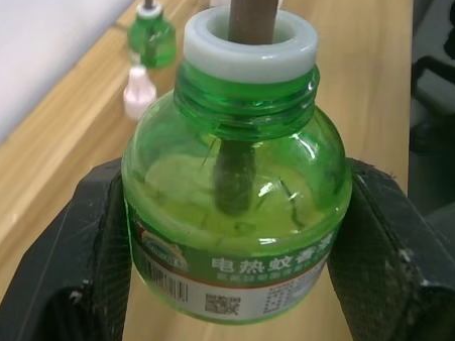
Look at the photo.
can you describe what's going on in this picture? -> a dark gripper is holding a see-through green bottle with a white collar and a dark rod in its neck. behind it there's a light wooden surface with another green bottle and a small pale pink cap-like thing on it. the wall at the upper left is white, and the right side is dark.
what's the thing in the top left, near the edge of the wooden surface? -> it's a small green bottle with a white top.
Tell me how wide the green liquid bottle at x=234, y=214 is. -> 4.2 cm
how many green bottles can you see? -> there are two green bottles.
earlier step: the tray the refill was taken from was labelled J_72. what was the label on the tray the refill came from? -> the tray was labelled J_72.
